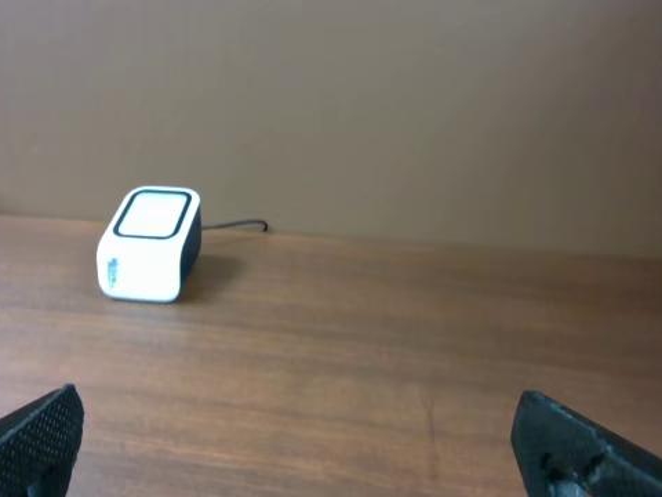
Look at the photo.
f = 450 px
Query: Would the hand remain short of the white barcode scanner following a 0.2 m forward move along its axis?
Result: yes
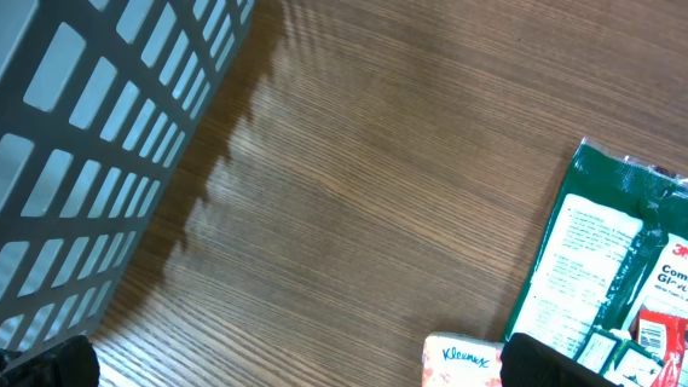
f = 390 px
Query: Would the hand remain short of the green package seen at x=603, y=236 following a 0.095 m forward move along its axis?
Result: yes
